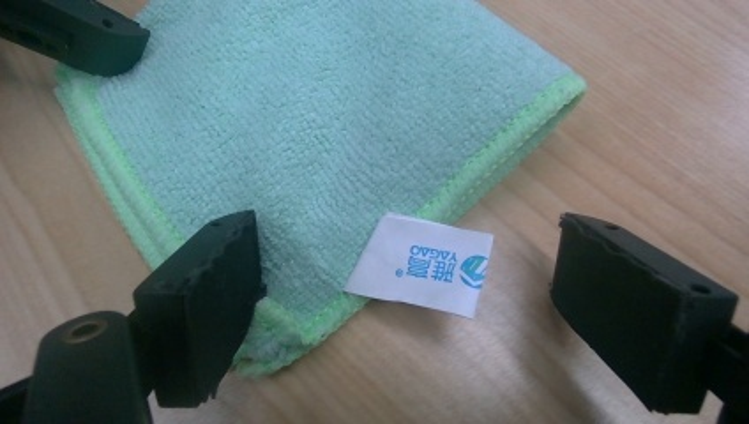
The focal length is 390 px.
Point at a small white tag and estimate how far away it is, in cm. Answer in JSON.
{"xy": [423, 264], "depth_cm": 8.5}
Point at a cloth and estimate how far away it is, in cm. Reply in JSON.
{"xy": [320, 112], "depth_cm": 10.1}
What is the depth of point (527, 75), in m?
0.094
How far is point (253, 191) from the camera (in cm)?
9.7
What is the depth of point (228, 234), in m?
0.078
